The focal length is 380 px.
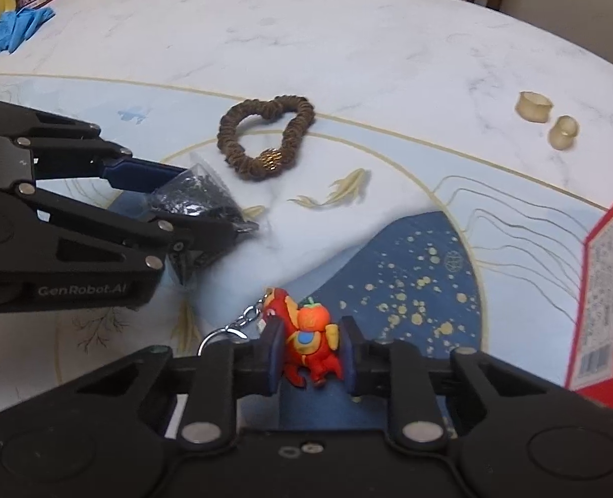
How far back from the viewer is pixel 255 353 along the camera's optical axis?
0.336 ft

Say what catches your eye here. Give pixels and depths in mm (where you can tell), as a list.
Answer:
- red horse keychain (306,338): 142 mm
- blue cloth (5,31)

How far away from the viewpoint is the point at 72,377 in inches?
6.90

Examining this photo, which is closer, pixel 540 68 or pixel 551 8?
pixel 540 68

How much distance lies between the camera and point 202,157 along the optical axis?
0.824ft

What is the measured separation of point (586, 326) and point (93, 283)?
23.7 cm

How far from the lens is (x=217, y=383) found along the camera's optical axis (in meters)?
0.07

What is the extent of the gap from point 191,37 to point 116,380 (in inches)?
14.89

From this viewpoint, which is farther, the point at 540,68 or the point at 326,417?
the point at 540,68

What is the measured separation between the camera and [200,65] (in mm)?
312

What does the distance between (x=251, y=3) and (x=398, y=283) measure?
1.240ft

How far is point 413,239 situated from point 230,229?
0.339 ft

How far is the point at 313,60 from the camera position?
0.31 meters

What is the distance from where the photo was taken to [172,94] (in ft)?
0.96

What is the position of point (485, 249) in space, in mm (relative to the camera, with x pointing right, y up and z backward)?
(107, -1, -207)

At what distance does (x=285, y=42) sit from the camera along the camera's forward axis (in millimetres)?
324

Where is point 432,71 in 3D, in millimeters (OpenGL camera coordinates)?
(112, 157, -295)

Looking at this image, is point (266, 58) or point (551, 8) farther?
point (551, 8)
